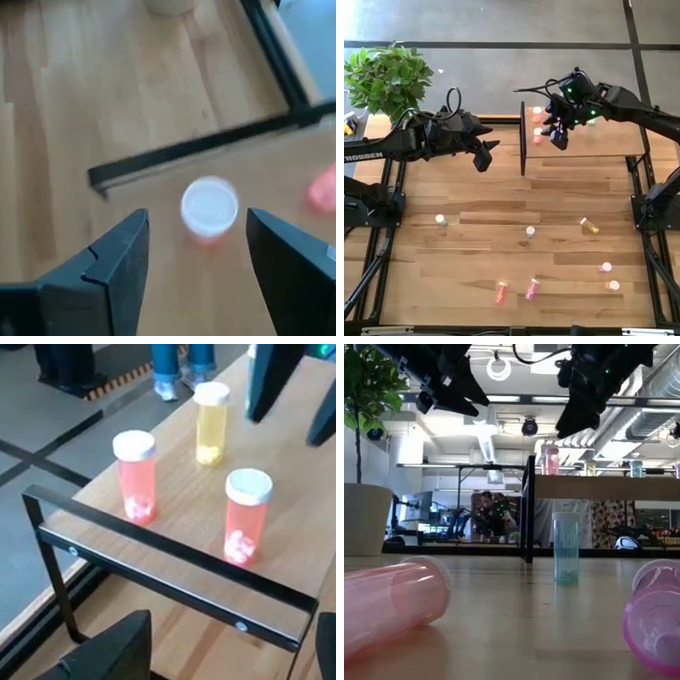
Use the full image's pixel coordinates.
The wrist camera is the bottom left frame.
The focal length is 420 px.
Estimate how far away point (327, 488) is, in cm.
33.7
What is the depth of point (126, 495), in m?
0.292
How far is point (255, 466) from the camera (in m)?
0.356
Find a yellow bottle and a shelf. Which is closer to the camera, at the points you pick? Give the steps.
Yellow bottle: at (209, 423), depth ≈ 33.4 cm
Shelf: at (331, 538), depth ≈ 29.8 cm
Comparison: 29.8 < 33.4
Closer to the camera: shelf
